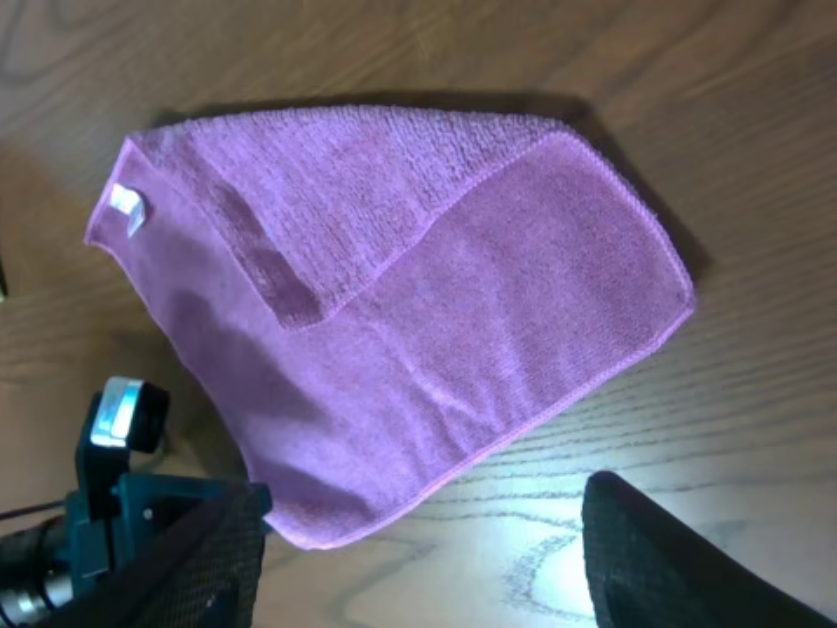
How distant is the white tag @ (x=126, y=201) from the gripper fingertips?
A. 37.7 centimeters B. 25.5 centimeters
A.

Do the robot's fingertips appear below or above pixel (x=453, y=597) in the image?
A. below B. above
B.

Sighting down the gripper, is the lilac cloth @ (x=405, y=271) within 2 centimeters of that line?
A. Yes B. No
B.

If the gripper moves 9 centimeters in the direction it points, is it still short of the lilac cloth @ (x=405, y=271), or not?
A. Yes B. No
A.

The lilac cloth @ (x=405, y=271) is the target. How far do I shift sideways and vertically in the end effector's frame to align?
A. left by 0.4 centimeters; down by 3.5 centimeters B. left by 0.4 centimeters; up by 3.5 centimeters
A.

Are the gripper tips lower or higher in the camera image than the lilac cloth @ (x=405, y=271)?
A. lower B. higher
A.

